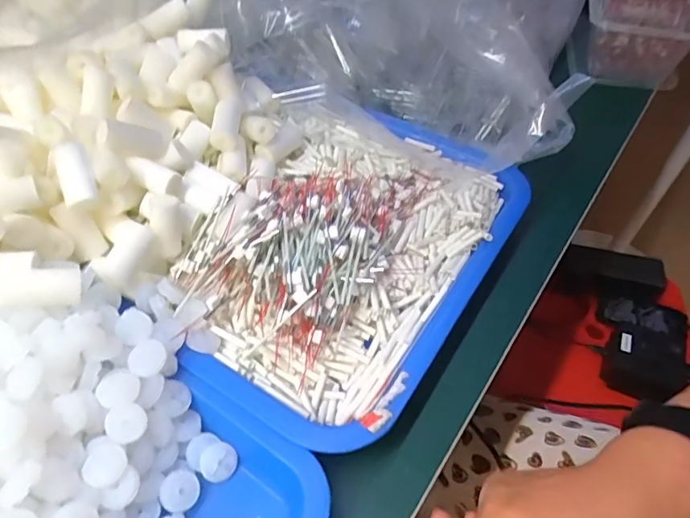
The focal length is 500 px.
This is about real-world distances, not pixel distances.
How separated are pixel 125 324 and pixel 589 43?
56.3cm

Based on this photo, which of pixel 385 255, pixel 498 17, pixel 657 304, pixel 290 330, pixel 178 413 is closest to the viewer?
pixel 178 413

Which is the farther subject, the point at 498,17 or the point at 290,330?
the point at 498,17

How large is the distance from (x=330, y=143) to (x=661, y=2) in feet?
1.293

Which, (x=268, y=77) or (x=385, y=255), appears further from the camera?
(x=268, y=77)

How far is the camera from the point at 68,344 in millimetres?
270

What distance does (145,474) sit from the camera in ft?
0.929

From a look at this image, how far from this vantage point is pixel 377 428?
287 millimetres

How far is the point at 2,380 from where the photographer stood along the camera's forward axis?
25.4cm

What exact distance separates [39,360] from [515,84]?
16.29 inches

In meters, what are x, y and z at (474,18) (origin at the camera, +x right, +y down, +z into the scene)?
(0.114, -0.212, 0.443)

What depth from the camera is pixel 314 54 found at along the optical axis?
0.491 metres

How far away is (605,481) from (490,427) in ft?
0.809

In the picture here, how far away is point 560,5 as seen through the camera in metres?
0.620

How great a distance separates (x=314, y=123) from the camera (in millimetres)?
469

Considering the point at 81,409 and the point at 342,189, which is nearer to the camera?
the point at 81,409

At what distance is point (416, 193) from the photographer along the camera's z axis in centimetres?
41.1

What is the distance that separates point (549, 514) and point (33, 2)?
0.555 m

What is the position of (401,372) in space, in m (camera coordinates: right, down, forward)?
(0.035, 0.070, 0.311)

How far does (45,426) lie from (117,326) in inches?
2.61

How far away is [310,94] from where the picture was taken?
1.499 ft

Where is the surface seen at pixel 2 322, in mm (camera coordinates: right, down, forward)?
(-186, 35, 274)

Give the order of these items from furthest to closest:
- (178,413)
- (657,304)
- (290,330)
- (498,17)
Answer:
(657,304), (498,17), (290,330), (178,413)
